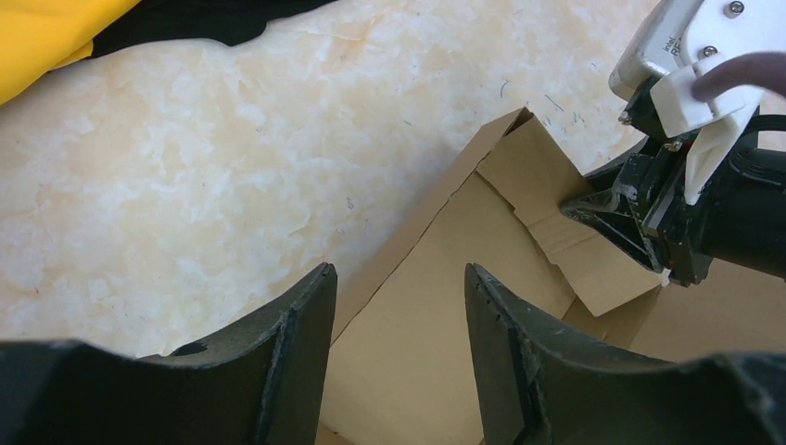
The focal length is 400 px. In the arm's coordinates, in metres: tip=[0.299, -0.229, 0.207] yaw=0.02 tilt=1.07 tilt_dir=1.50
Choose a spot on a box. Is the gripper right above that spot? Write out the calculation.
Box: pixel (399, 399)
Spot straight below the gripper: (368, 287)
Error right in the image ≈ 0.031 m
Error up in the image ≈ -0.087 m
Image right, in the arm's axes = (cos(yaw), sin(yaw)) = (cos(0.02), sin(0.02)) = (1.000, 0.020)
Image up, in the arm's axes = (-sin(yaw), cos(yaw)) = (-0.020, 1.000)
Move = error right × image right + error up × image up = 0.031 × (1.000, 0.020) + (-0.087) × (-0.020, 1.000) = (0.033, -0.086) m
New position = tip + move = (0.299, -0.229) + (0.033, -0.086) = (0.332, -0.315) m
Distance to move = √(0.033² + (-0.086)²) = 0.092 m
Lined up (within 0.02 m)? 0.092 ≥ 0.02, so no
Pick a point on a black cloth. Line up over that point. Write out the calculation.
Black cloth: pixel (227, 22)
Spot straight below the gripper: (368, 287)
Error right in the image ≈ -0.121 m
Error up in the image ≈ 0.219 m
Image right, in the arm's axes = (cos(yaw), sin(yaw)) = (cos(0.02), sin(0.02)) = (1.000, 0.020)
Image up, in the arm's axes = (-sin(yaw), cos(yaw)) = (-0.020, 1.000)
Move = error right × image right + error up × image up = -0.121 × (1.000, 0.020) + 0.219 × (-0.020, 1.000) = (-0.125, 0.217) m
New position = tip + move = (0.299, -0.229) + (-0.125, 0.217) = (0.174, -0.012) m
Distance to move = √((-0.125)² + 0.217²) = 0.250 m
Lined up to begin with (within 0.02 m)? 0.250 ≥ 0.02, so no
